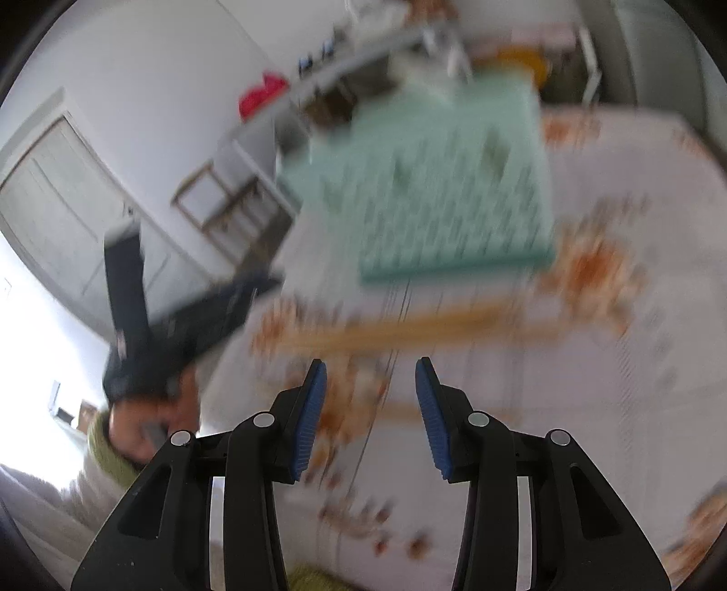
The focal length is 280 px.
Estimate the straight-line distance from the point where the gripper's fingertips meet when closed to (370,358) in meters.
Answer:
0.099

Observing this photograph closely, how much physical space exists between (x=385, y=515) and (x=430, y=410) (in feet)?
0.361

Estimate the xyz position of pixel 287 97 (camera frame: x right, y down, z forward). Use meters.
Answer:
(-0.336, -0.807, 0.866)

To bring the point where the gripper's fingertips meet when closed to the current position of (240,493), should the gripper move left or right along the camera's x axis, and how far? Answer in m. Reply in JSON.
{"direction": "left", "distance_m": 0.032}

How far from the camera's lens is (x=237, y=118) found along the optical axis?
1655 mm

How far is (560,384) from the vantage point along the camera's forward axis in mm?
141

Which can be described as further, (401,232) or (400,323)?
(400,323)

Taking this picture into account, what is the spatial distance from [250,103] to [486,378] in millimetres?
1526

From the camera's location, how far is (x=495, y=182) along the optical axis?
0.459 ft

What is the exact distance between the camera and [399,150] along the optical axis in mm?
140

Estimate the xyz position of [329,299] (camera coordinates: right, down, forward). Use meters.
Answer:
(-0.046, 0.001, 0.301)

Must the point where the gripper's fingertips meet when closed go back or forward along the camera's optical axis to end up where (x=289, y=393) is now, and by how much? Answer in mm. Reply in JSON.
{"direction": "back", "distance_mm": 34}

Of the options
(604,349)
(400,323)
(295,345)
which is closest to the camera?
(604,349)

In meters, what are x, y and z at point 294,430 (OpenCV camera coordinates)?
(-0.024, 0.041, 0.077)

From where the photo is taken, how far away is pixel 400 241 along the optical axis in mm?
203

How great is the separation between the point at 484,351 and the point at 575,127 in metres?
0.392

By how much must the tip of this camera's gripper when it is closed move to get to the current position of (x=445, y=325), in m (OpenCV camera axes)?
(0.057, -0.016, 0.082)

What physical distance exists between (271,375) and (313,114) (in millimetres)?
1915

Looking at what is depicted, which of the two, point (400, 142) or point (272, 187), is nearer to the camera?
point (400, 142)

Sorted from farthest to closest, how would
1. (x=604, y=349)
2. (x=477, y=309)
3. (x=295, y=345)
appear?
(x=295, y=345), (x=477, y=309), (x=604, y=349)

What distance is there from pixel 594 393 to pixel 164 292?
7.023 feet

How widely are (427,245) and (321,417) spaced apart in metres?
0.160

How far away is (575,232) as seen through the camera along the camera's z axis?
19.7 cm

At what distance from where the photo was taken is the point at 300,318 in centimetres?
30.5

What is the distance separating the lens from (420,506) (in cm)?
13.6

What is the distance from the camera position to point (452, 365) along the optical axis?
0.190 meters

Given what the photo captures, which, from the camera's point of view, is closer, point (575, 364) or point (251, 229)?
point (575, 364)
